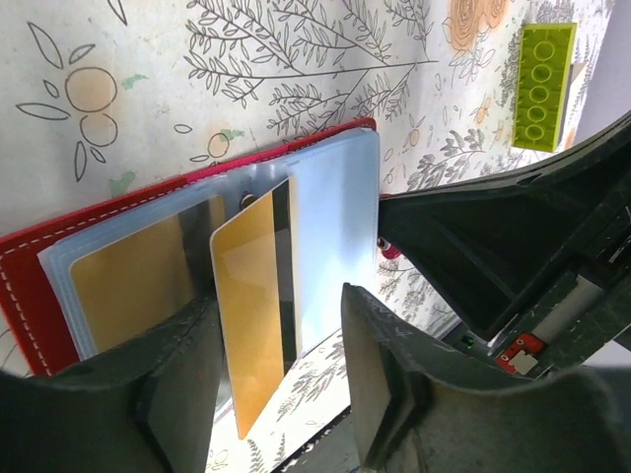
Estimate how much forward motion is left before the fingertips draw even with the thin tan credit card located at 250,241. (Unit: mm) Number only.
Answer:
9
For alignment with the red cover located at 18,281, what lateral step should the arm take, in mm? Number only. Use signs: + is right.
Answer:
-64
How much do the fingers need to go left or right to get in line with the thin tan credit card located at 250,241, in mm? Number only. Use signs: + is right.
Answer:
-11
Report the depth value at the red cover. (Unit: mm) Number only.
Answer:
102
